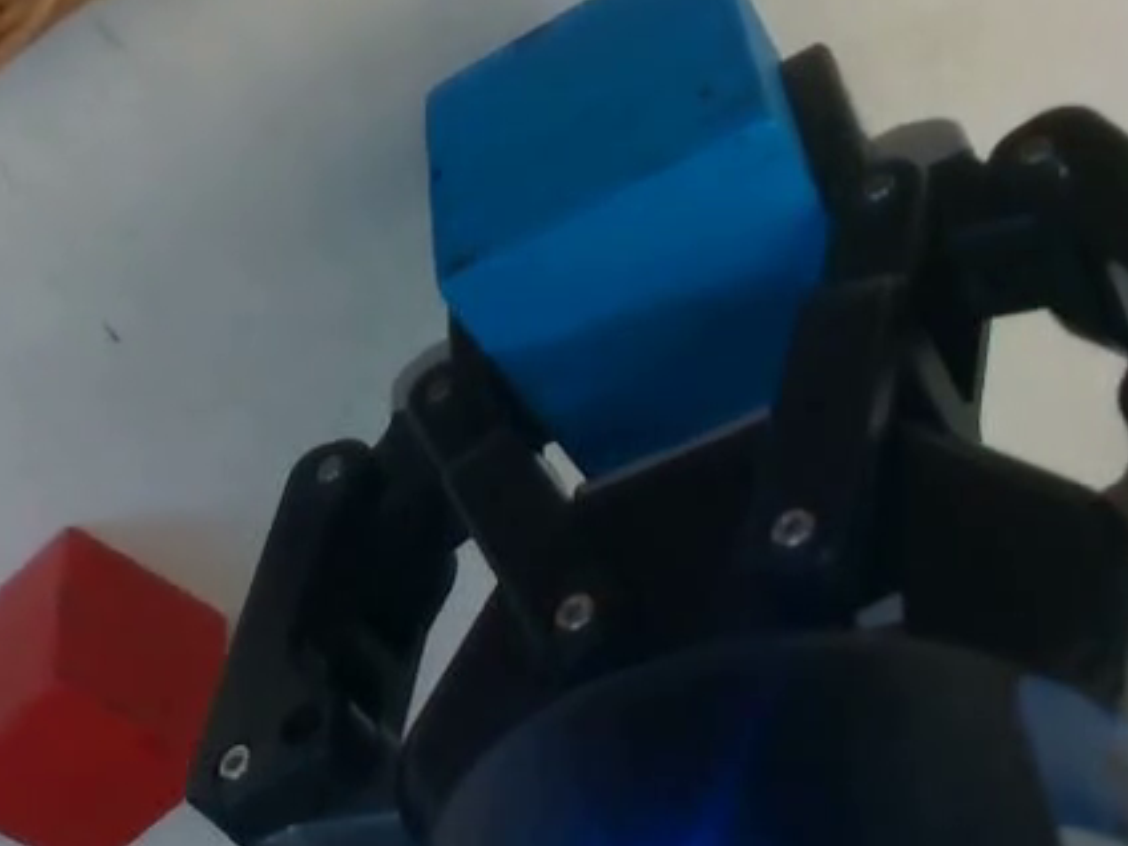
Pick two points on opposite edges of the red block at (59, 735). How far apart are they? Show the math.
Physical size ≈ 6.8 cm
Edges: (14, 837), (135, 564)
Size in pixels = √((135 - 14)² + (837 - 564)²) = 299 px
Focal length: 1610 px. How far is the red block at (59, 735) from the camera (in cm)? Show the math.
Distance = focal length × physical size / size in pixels = 1610 × 6.8 / 299 = 36.6 cm
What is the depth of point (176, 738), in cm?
36.5
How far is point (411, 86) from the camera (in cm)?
31.9
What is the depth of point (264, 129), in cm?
32.2
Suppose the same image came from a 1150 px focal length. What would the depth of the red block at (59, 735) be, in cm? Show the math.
Distance = focal length × physical size / size in pixels = 1150 × 6.8 / 299 = 26.2 cm
